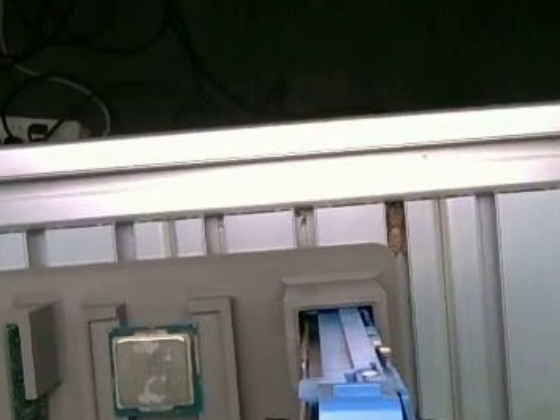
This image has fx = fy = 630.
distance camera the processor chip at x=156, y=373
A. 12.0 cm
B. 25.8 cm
B.
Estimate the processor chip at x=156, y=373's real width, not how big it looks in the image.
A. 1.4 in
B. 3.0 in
A.
